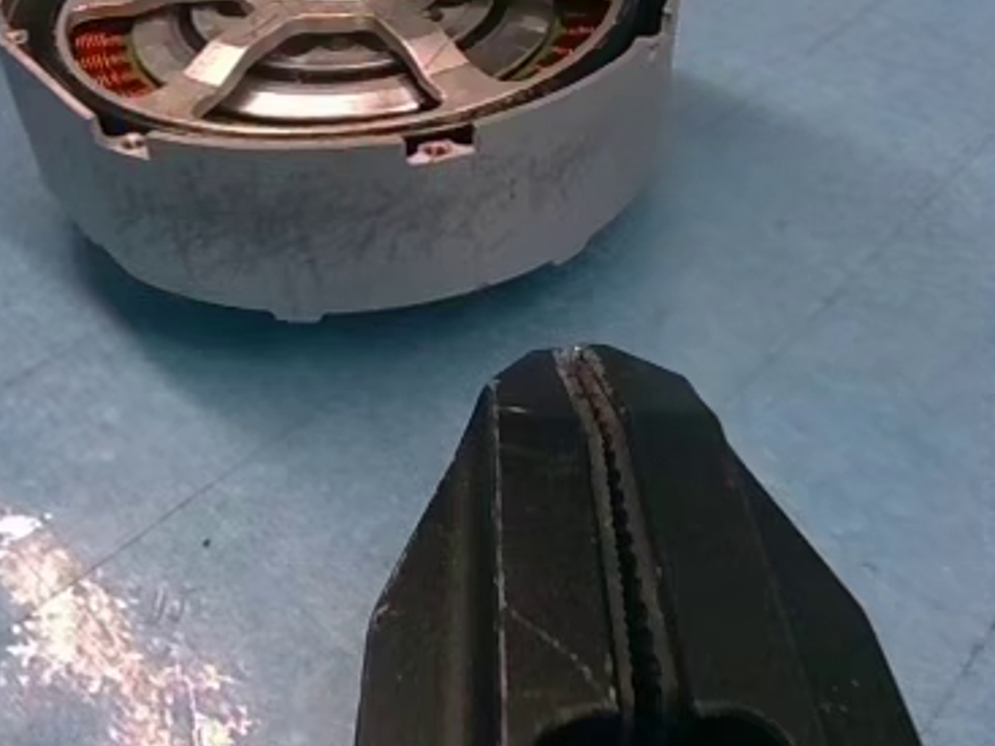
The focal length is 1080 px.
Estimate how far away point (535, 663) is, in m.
0.06
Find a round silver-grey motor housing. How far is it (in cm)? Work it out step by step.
Position in the image: (342, 85)
Opposite edges: (24, 121), (670, 43)
Size in pixels = √((670 − 24)² + (121 − 43)²) = 651 px
Real size ≈ 9.7 cm
Depth = focal length × real size / size in pixels = 1080 × 9.7 / 651 = 16.1 cm
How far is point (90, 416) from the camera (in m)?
0.16
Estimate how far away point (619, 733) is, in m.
0.06
